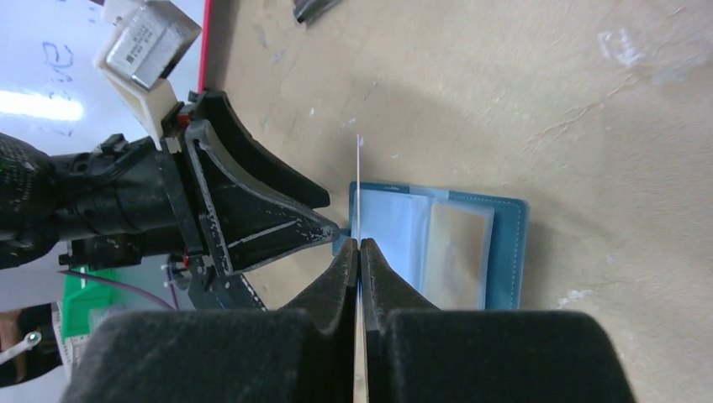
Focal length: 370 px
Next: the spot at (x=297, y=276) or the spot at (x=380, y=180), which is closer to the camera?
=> The spot at (x=380, y=180).
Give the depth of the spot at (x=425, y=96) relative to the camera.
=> 26 centimetres.
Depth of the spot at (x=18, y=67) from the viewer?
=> 44 centimetres.
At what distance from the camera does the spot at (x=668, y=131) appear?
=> 17 centimetres.
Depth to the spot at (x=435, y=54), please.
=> 25 centimetres.
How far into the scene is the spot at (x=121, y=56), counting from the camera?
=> 18 centimetres.
